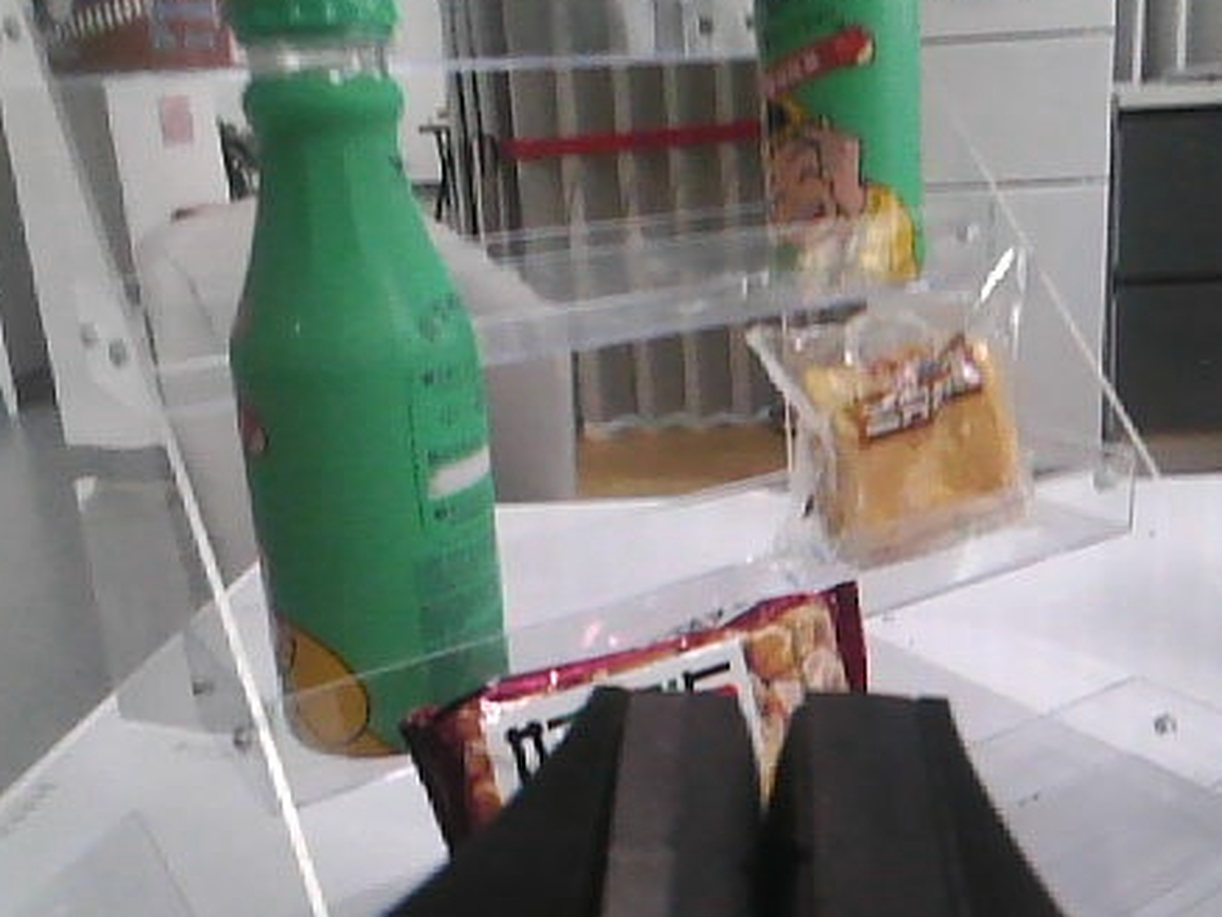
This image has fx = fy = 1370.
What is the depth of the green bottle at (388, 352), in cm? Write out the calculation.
Real size ≈ 6.3 cm
Edges: (233, 375), (474, 340)
Size in the image = √((474 - 233)² + (375 - 340)²) = 244 px
Distance = focal length × real size / size in the image = 1370 × 6.3 / 244 = 35.4 cm
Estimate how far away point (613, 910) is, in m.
0.083
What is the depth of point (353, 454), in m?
0.361
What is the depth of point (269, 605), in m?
0.388
